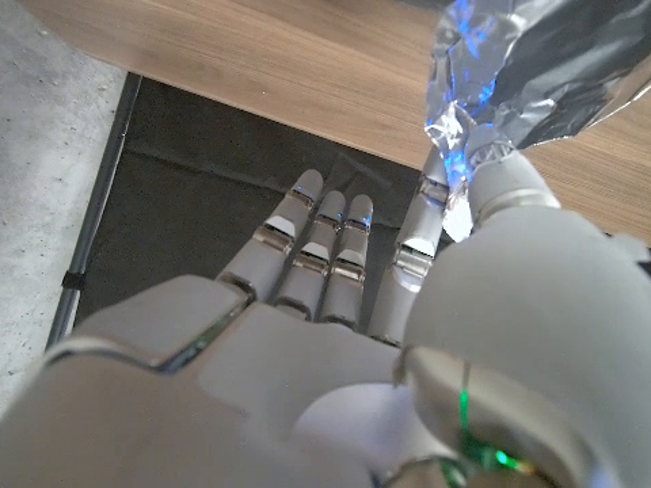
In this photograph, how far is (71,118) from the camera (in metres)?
0.546

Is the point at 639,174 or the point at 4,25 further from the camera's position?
the point at 4,25

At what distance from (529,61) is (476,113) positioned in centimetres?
2.0

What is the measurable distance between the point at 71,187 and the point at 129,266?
7.40 inches

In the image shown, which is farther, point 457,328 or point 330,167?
point 330,167

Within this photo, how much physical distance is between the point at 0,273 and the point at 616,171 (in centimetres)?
81.5

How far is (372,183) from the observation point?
450 millimetres

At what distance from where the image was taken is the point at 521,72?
9.3 centimetres

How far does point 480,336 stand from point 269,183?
462 millimetres

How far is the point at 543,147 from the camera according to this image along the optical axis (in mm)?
279

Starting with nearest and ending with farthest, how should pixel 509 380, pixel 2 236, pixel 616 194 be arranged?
pixel 509 380
pixel 616 194
pixel 2 236

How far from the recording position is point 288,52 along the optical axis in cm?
30.9

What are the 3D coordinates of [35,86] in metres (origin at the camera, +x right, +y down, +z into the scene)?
(-0.408, -0.207, 0.490)

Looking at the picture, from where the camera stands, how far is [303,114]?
42.3cm

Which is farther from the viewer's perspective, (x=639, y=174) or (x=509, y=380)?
(x=639, y=174)

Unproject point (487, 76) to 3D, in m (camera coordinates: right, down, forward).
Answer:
(0.055, -0.052, 0.098)

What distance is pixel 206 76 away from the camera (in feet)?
1.405

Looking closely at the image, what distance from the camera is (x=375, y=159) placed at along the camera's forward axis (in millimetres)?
452

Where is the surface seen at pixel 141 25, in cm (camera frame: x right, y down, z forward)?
(-20.2, -22.6, 37.2)

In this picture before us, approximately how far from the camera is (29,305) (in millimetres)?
558

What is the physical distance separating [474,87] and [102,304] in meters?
0.586

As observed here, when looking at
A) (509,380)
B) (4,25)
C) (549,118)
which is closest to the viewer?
(509,380)

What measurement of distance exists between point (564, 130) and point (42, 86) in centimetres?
65.7
